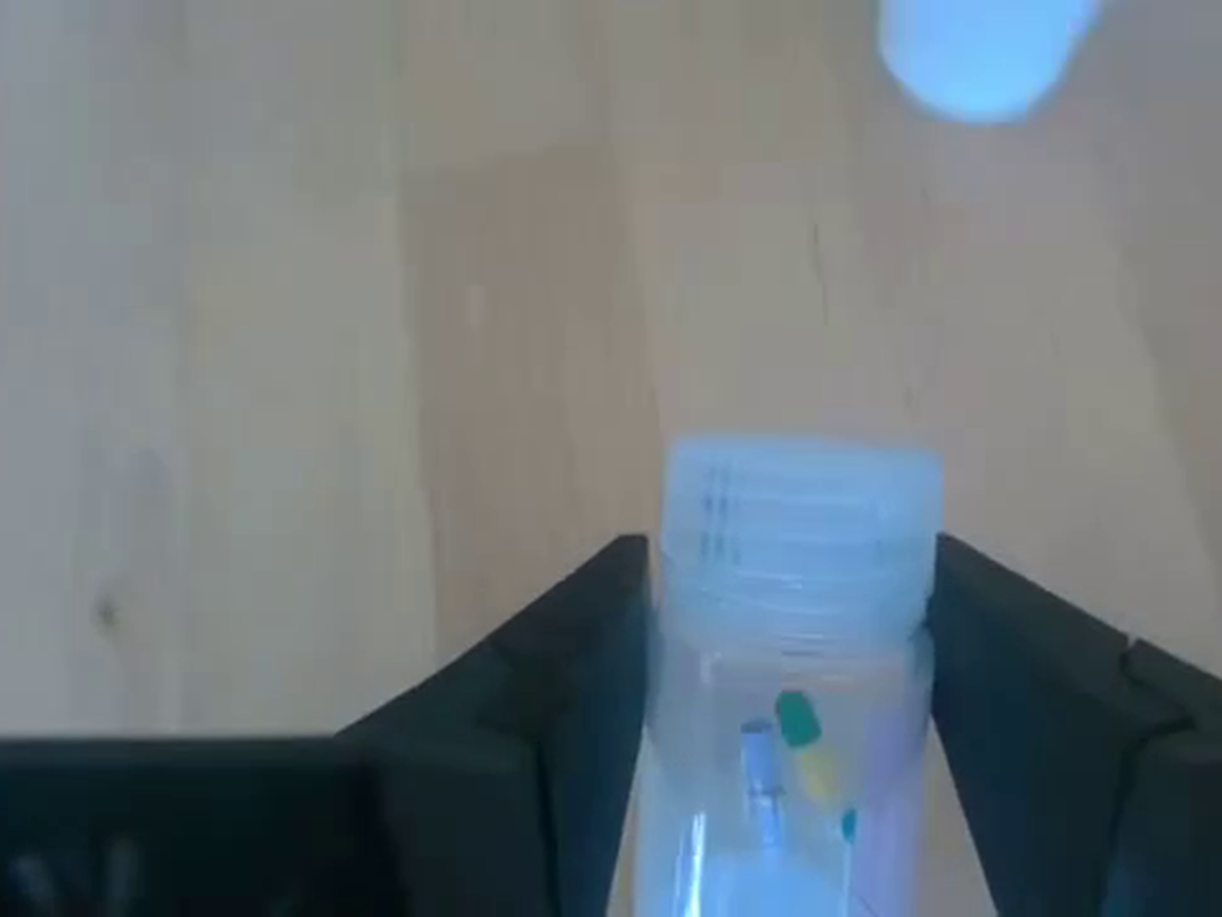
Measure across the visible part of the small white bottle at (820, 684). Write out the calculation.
Physical span ~ 3.2 cm
Opposite edges: (652, 673), (926, 691)
Apparent span = sqrt((926 - 652)**2 + (691 - 673)**2) = 275 px
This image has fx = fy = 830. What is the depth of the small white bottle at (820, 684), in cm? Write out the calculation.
Depth = focal length * physical span / apparent span = 830 * 3.2 / 275 = 9.7 cm
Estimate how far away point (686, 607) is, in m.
0.098
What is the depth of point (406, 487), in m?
0.156
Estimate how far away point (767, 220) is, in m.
0.165
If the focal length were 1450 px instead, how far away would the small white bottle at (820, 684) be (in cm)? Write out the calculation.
Depth = focal length * physical span / apparent span = 1450 * 3.2 / 275 = 16.9 cm
